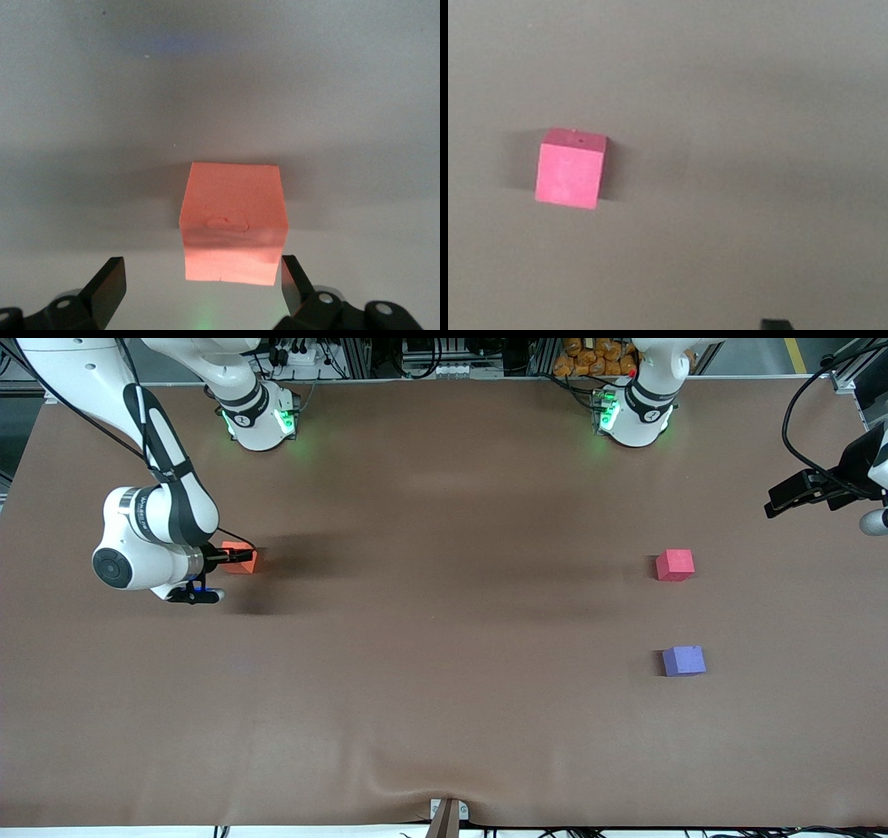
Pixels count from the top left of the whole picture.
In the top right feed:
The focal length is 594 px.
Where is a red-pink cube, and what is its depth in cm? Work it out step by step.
Pixel: (569, 170)
Opposite edges: (563, 204), (576, 131)
Apparent size = sqrt((576 - 563)^2 + (204 - 131)^2) = 74 px
Actual size: about 7.6 cm
Depth = focal length * actual size / apparent size = 594 * 7.6 / 74 = 61.0 cm
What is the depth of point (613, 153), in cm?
62.3
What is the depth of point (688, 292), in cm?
66.0
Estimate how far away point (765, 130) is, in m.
0.614
